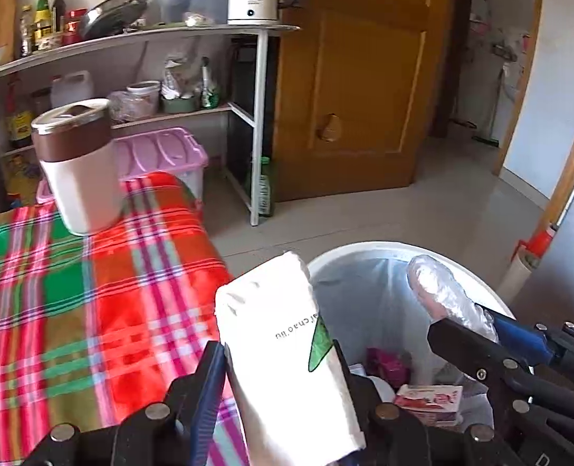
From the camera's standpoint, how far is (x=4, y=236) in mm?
289

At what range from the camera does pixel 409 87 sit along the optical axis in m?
1.29

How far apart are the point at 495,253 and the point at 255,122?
1197 millimetres

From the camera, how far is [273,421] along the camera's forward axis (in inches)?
2.97

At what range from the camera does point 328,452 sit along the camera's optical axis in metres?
0.06

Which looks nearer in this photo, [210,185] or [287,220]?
[287,220]

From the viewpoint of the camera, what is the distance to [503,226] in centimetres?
152.1

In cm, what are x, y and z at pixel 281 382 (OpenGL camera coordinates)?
(-0.1, -4.1, -8.2)

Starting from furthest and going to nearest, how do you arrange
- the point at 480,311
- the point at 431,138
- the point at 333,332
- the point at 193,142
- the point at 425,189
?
the point at 431,138 > the point at 425,189 > the point at 193,142 > the point at 333,332 > the point at 480,311

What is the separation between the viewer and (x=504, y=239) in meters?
1.42

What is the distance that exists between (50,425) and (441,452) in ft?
0.76

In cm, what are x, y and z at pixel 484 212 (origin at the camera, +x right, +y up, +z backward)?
(112.2, 14.1, -160.6)

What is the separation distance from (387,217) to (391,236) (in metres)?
0.15

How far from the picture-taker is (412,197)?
62.71 inches

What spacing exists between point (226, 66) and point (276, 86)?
0.932 feet

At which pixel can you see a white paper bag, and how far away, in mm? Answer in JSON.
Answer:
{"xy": [294, 367], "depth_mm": 84}

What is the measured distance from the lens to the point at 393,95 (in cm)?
128.5

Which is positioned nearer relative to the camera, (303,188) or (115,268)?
(115,268)

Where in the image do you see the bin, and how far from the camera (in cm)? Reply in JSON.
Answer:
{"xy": [381, 254], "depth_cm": 33.8}
